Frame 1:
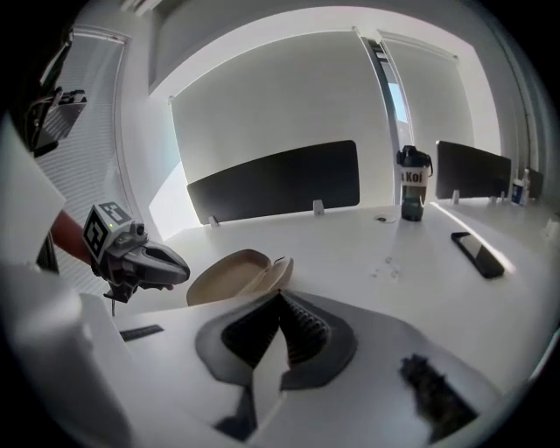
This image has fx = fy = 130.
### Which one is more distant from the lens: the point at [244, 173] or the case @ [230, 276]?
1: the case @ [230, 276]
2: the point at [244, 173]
2

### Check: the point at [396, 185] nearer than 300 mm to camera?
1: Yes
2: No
2

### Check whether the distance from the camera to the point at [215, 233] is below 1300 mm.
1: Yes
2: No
1

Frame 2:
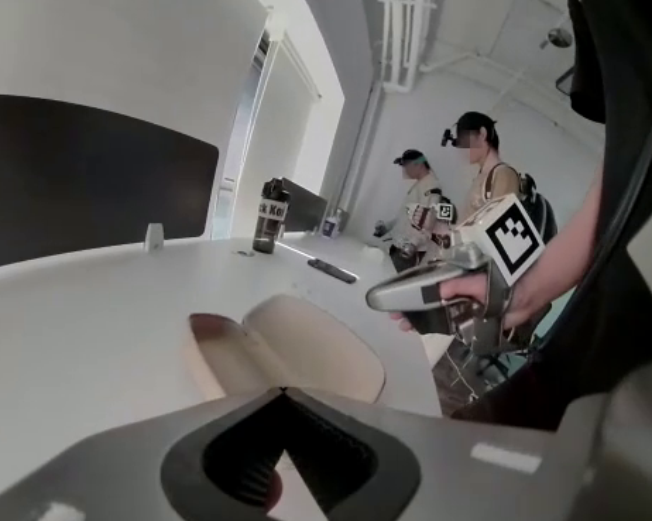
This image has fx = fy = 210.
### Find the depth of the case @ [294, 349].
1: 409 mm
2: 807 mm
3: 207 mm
3

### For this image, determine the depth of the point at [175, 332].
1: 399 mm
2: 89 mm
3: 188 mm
3

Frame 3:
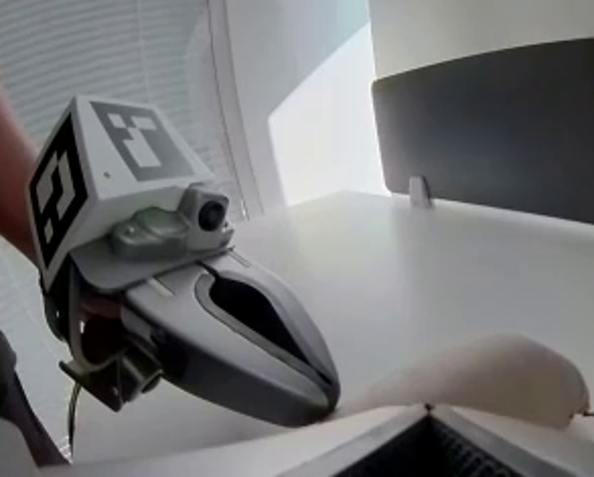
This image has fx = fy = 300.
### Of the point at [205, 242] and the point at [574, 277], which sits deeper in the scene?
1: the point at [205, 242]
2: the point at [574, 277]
2

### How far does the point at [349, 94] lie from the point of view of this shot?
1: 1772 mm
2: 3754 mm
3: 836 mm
3

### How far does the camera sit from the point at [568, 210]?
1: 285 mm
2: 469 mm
1

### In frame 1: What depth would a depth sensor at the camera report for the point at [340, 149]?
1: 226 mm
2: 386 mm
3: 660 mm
2

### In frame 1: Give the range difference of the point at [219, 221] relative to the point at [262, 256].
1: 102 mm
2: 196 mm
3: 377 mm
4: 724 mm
3

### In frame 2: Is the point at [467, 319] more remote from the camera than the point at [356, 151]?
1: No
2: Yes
1

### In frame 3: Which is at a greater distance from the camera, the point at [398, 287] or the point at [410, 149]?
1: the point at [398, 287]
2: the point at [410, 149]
2

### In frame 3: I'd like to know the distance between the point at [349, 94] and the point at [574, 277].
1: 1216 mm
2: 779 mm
2

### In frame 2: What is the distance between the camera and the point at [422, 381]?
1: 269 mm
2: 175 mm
1

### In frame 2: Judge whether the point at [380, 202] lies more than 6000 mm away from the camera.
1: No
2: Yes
1

